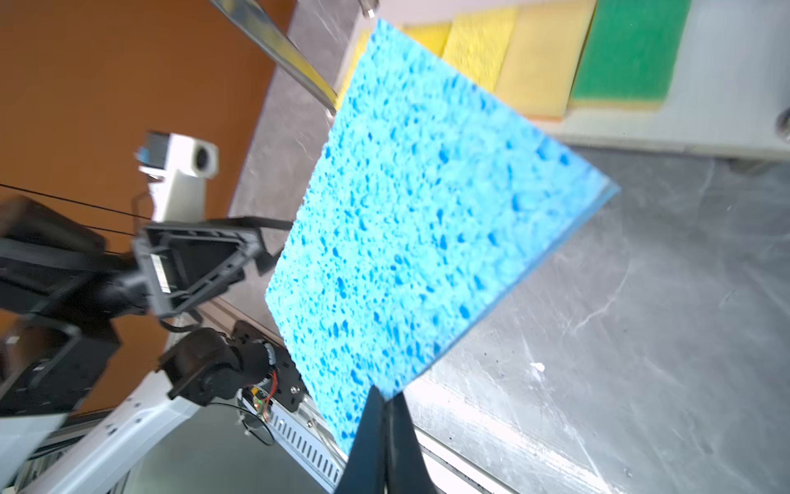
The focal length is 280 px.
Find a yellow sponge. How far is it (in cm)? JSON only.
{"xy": [549, 33], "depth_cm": 28.3}
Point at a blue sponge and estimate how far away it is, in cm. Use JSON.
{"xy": [445, 196], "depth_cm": 7.0}
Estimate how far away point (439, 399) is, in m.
0.347
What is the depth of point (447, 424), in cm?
33.7
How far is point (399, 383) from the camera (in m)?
0.077
